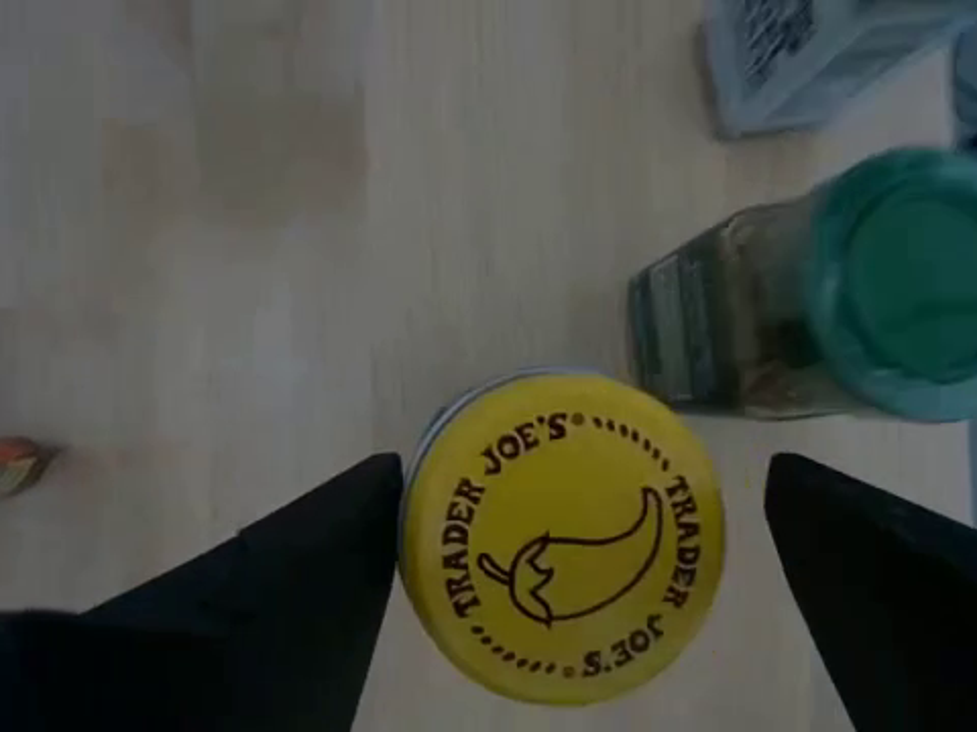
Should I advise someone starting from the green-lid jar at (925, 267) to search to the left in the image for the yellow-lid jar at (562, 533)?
yes
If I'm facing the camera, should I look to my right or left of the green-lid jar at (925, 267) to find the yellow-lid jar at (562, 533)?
right
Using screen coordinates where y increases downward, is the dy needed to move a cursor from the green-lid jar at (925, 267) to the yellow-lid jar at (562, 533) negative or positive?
positive
